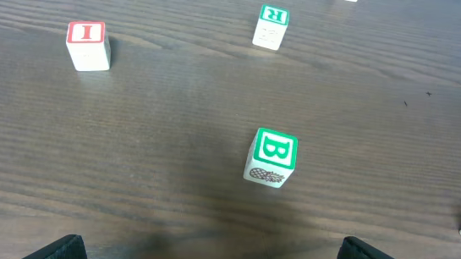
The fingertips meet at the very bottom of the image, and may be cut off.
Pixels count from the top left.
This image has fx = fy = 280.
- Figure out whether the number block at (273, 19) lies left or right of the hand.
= right
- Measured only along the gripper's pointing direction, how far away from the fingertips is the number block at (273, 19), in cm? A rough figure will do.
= 24
